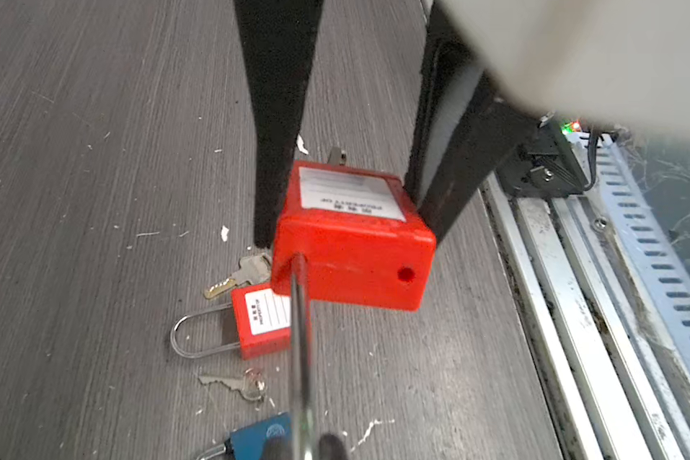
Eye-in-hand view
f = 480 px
[request] To end up at the small blue padlock located at (246, 442), should the red padlock located at (351, 223) be nudged left or right?
[reply] Left
[request] Is the red padlock located at (351, 223) narrow enough for gripper fingers that max out at 20 millimeters?
[reply] No
[request] is the small blue padlock located at (246, 442) closer to the camera than the red padlock located at (351, 223) or farther? one word please
[reply] Farther
[request] which way does the red padlock located at (351, 223) move in the image to get to the small blue padlock located at (246, 442), up or down?
[reply] Down
